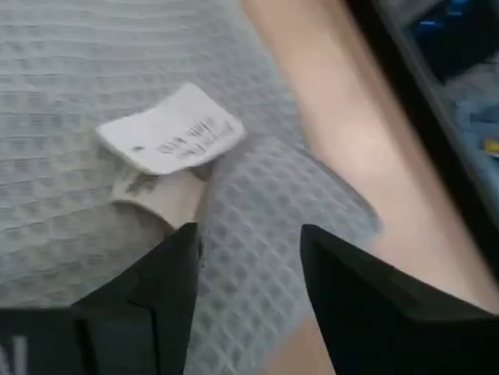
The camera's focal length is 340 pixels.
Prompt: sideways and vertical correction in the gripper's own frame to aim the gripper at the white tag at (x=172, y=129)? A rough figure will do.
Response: 0.03 m left, 0.03 m up

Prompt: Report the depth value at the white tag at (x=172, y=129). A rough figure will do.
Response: about 0.14 m

